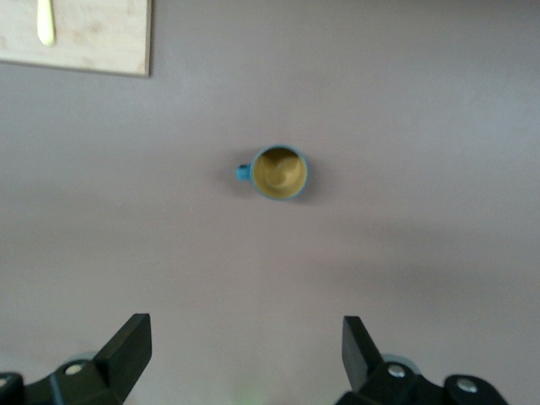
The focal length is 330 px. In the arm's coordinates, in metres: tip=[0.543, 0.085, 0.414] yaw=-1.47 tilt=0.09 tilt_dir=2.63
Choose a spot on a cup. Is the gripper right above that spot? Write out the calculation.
Cup: at (278, 169)
Spot straight below the gripper: (275, 195)
Offset right in the image ≈ 0.006 m
Offset up in the image ≈ 0.042 m
Image right, in the arm's axes = (cos(yaw), sin(yaw)) = (cos(-1.47), sin(-1.47)) = (0.101, -0.995)
Image up, in the arm's axes = (-sin(yaw), cos(yaw)) = (0.995, 0.101)
Move = offset right * image right + offset up * image up = 0.006 * (0.101, -0.995) + 0.042 * (0.995, 0.101) = (0.042, -0.002) m
Target = tip + move = (0.543, 0.085) + (0.042, -0.002) = (0.585, 0.083) m
Distance to move = sqrt(0.042^2 + (-0.002)^2) = 0.042 m
Lined up (within 0.02 m)? 0.042 >= 0.02, so no
